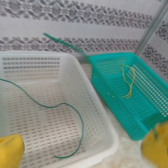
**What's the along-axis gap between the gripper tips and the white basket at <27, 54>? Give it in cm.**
35.5

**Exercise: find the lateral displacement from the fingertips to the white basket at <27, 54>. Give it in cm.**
left: 20.0

